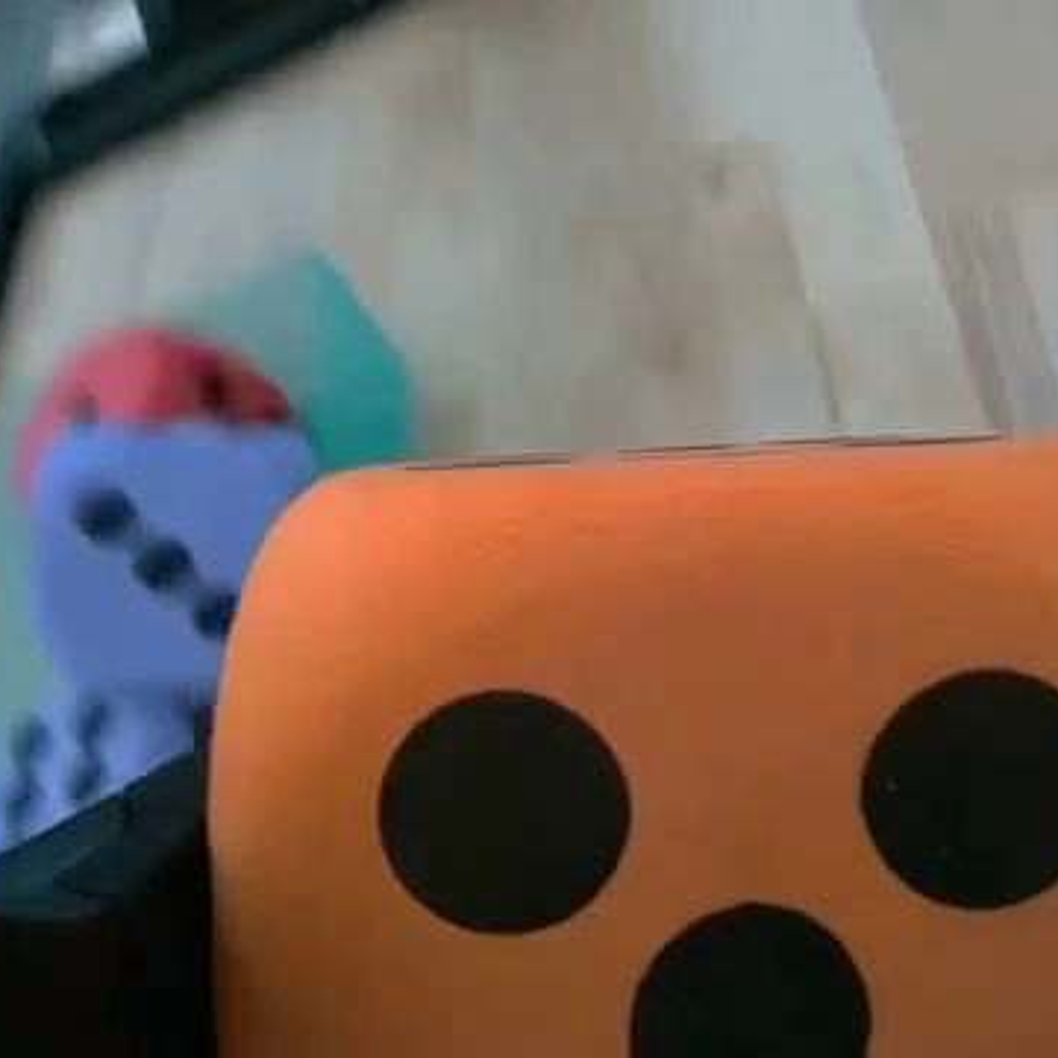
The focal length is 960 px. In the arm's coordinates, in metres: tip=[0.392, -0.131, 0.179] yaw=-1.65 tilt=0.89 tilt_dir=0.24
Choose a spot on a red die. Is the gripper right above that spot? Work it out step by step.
Red die: at (151, 377)
Going straight down, the gripper lands at: (712, 705)
Gap right in the image ≈ -0.237 m
Gap up in the image ≈ 0.183 m
Image right, in the arm's axes = (cos(yaw), sin(yaw)) = (cos(-1.65), sin(-1.65)) = (-0.079, -0.997)
Image up, in the arm's axes = (-sin(yaw), cos(yaw)) = (0.997, -0.079)
Move = gap right × image right + gap up × image up = -0.237 × (-0.079, -0.997) + 0.183 × (0.997, -0.079) = (0.201, 0.222) m
Target = tip + move = (0.392, -0.131) + (0.201, 0.222) = (0.593, 0.091) m
Length of the move = √(0.201² + 0.222²) = 0.299 m
Lined up (within 0.02 m)? 0.299 ≥ 0.02, so no
